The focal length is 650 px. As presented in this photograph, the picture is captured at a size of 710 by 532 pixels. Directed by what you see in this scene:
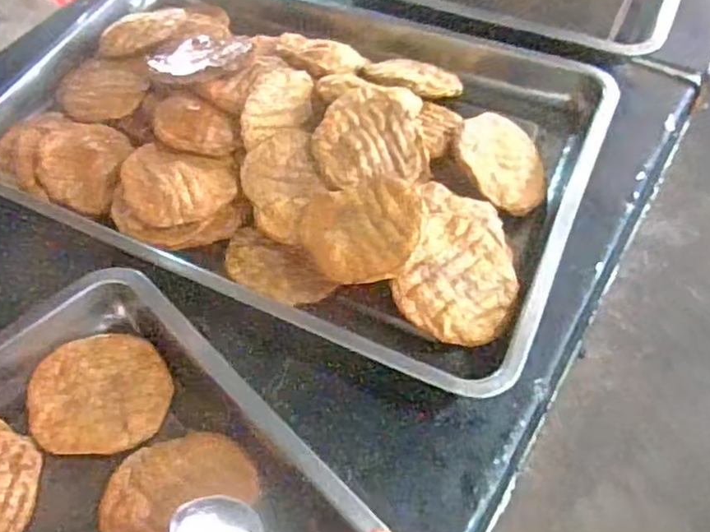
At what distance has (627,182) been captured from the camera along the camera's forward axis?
0.66 m

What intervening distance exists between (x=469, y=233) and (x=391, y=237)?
0.232 ft

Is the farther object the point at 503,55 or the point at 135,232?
the point at 503,55

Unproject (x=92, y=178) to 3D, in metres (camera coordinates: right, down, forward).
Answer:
(-0.254, -0.084, 0.610)

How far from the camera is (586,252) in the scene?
24.12 inches

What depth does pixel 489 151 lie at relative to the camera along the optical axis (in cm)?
61.2

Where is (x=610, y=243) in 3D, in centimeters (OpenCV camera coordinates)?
(23.3, -2.1, 62.8)

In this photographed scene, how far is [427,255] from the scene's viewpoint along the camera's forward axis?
53.3 centimetres

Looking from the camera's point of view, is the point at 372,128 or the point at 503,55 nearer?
the point at 372,128

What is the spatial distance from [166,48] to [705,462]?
136.7 centimetres

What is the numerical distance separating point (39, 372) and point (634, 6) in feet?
2.50

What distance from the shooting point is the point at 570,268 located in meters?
0.60

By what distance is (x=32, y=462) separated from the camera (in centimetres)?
47.5

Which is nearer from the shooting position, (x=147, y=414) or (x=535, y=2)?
(x=147, y=414)

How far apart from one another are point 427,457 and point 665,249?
1430mm

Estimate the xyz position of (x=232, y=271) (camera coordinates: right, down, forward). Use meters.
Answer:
(-0.111, 0.005, 0.581)

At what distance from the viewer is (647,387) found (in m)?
1.48

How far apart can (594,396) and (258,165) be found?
1.13 meters

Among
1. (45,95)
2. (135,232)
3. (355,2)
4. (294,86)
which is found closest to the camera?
(135,232)

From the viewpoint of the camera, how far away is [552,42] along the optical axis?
748 mm

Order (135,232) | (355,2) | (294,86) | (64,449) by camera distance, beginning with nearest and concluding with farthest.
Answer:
(64,449) < (135,232) < (294,86) < (355,2)

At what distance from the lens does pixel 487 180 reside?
1.947ft

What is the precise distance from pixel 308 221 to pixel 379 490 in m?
0.22
